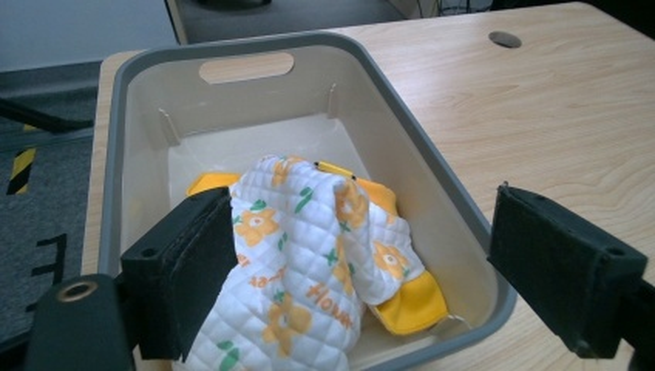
Check which of the cloth at <309, 255> and the bin at <454, 224> is farther from the camera. -> The bin
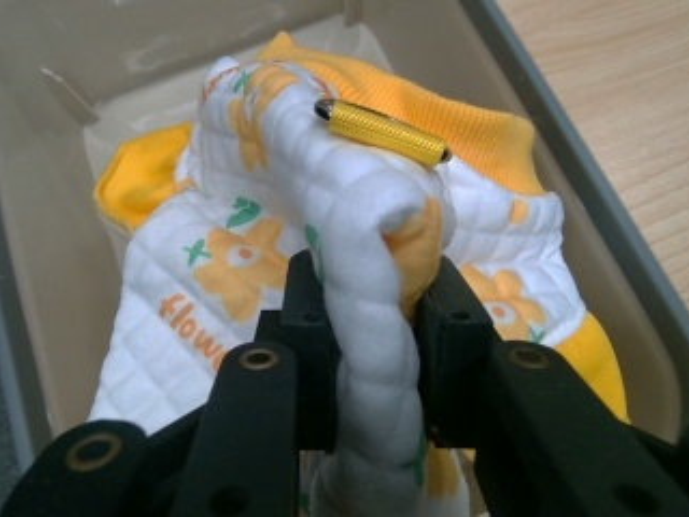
Check which of the yellow cylinder at <382, 130> and the spot at pixel <48, 410> is farther from the camera. -> The spot at pixel <48, 410>
